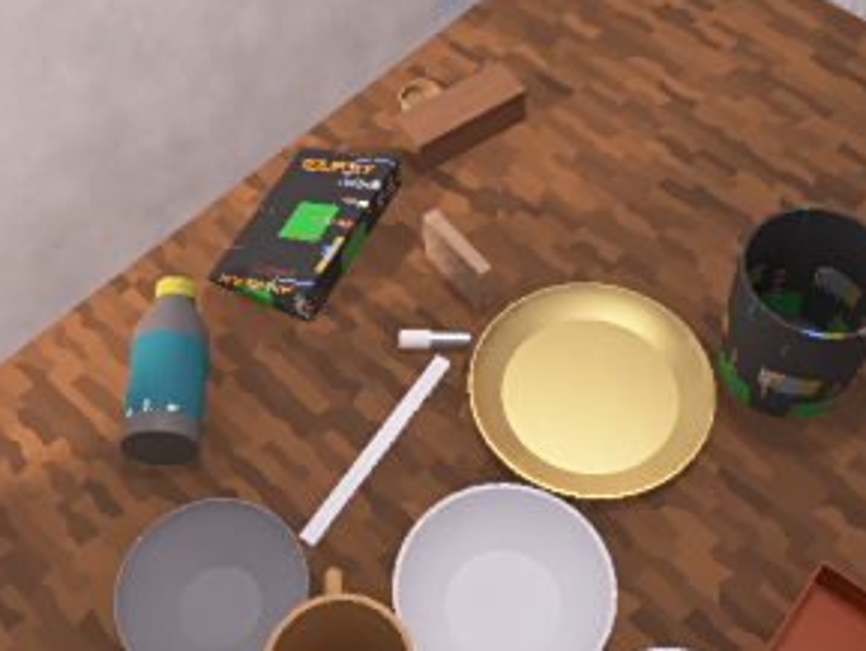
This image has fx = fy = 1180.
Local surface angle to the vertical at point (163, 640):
53 deg
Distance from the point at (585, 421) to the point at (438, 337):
0.12 meters
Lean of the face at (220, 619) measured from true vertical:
90 deg
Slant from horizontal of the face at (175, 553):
40 deg
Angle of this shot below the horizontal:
58 deg
